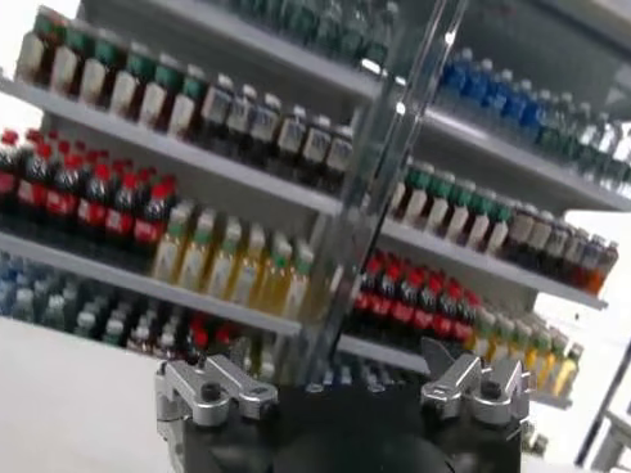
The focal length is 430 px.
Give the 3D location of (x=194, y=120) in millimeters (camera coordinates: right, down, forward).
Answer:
(-315, -302, 1103)

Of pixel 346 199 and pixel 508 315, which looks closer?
pixel 346 199

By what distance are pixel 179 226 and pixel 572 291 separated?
122.2 centimetres

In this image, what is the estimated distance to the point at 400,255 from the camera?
1.55 meters

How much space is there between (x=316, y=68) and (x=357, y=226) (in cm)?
42.3

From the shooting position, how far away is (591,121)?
4.464 feet

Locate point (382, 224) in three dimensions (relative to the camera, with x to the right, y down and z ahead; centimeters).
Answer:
(17.1, -3.1, 109.3)

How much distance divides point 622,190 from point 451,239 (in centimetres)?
66.1

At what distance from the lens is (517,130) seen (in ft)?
4.33

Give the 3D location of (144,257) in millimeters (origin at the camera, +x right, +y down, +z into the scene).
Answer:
(-449, 55, 1104)

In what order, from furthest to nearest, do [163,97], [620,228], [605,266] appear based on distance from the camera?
1. [620,228]
2. [605,266]
3. [163,97]

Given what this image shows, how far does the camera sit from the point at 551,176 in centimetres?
129.7

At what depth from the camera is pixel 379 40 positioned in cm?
118.6

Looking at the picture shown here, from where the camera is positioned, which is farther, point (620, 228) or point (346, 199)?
point (620, 228)

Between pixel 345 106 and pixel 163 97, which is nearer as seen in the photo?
pixel 163 97

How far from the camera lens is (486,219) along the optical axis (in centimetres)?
128.7

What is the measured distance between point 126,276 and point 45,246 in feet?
0.67

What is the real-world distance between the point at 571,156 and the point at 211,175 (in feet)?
3.79

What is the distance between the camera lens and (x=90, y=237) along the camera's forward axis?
106.3 centimetres

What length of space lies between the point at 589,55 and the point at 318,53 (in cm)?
84.8

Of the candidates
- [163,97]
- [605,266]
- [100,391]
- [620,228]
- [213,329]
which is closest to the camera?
[100,391]

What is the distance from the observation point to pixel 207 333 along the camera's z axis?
120.1 cm

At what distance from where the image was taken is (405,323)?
1.26 meters
